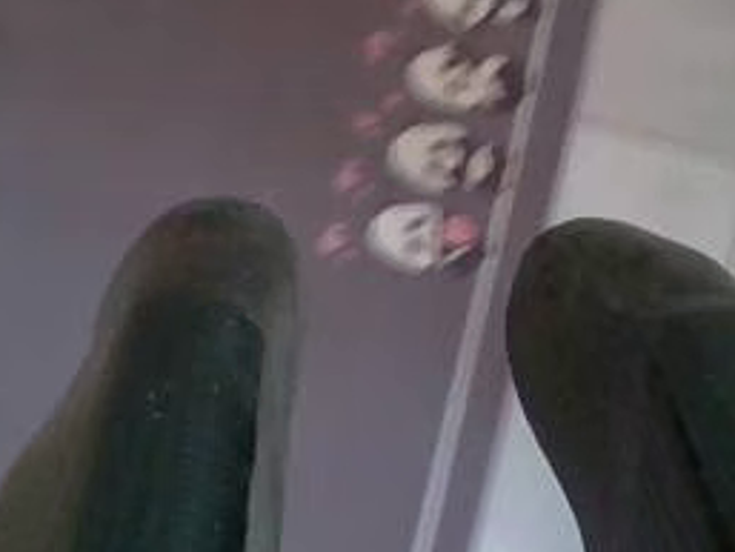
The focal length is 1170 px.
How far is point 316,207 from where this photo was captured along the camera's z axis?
2.257ft

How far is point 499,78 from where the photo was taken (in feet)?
2.25

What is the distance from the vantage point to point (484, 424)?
2.163 ft

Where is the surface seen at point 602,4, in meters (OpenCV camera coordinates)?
(0.141, -0.167, 0.692)

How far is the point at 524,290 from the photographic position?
0.333 ft

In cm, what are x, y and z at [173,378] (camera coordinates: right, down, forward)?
(-1.1, 0.6, 6.7)

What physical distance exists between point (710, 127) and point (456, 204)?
155 millimetres

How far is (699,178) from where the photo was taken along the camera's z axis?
0.67 meters

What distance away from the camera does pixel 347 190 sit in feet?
2.25

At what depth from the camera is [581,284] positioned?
8.8cm

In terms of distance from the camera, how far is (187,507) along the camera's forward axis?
0.06m

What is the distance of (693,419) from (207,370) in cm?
2.8

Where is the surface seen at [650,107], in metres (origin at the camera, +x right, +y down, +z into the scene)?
(0.165, -0.101, 0.678)

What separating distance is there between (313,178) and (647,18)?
223mm

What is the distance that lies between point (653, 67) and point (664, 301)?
63.7cm

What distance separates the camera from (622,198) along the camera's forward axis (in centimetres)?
67.2
